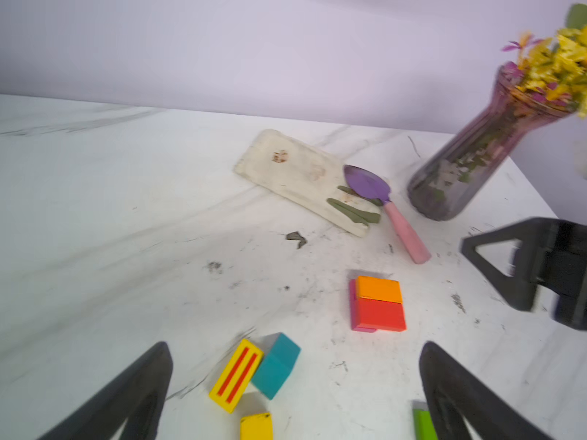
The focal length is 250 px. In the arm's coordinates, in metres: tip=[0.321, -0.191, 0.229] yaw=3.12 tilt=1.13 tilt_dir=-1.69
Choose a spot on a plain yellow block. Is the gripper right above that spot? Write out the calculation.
Plain yellow block: pixel (256, 425)
Where the gripper would land: (257, 401)
Gap right in the picture ≈ -0.002 m
Gap up in the picture ≈ -0.019 m
Picture right, in the arm's axes = (cos(yaw), sin(yaw)) = (cos(3.12), sin(3.12)) = (-1.000, 0.022)
Picture up, in the arm's axes = (-sin(yaw), cos(yaw)) = (-0.022, -1.000)
Move = gap right · picture right + gap up · picture up = -0.002 · (-1.000, 0.022) + (-0.019) · (-0.022, -1.000) = (0.002, 0.019) m
Target = tip + move = (0.321, -0.191) + (0.002, 0.019) = (0.323, -0.172) m
Length of the move = √(0.002² + 0.019²) = 0.019 m
Lined up (within 0.02 m)? 0.019 < 0.02, so yes
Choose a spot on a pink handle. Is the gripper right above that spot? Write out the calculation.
Pink handle: pixel (420, 254)
Where the gripper would land: (257, 401)
Gap right in the picture ≈ 0.228 m
Gap up in the picture ≈ 0.168 m
Picture right, in the arm's axes = (cos(yaw), sin(yaw)) = (cos(3.12), sin(3.12)) = (-1.000, 0.022)
Picture up, in the arm's axes = (-sin(yaw), cos(yaw)) = (-0.022, -1.000)
Move = gap right · picture right + gap up · picture up = 0.228 · (-1.000, 0.022) + 0.168 · (-0.022, -1.000) = (-0.232, -0.163) m
Target = tip + move = (0.321, -0.191) + (-0.232, -0.163) = (0.089, -0.354) m
Length of the move = √((-0.232)² + (-0.163)²) = 0.284 m
Lined up (within 0.02 m)? 0.284 ≥ 0.02, so no
